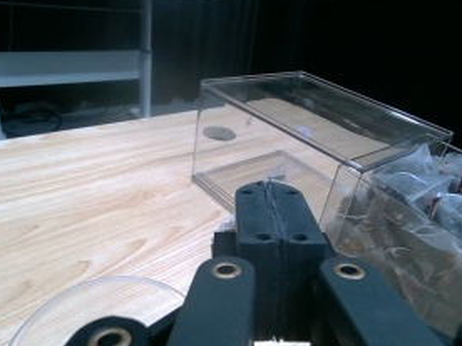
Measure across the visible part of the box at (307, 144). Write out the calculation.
True span ≈ 18.9 cm
Edge pixels: (197, 134), (399, 153)
Span in the image = √((399 - 197)² + (153 - 134)²) = 203 px
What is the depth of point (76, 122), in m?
1.913
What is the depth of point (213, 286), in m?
0.068
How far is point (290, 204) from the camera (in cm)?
10.1
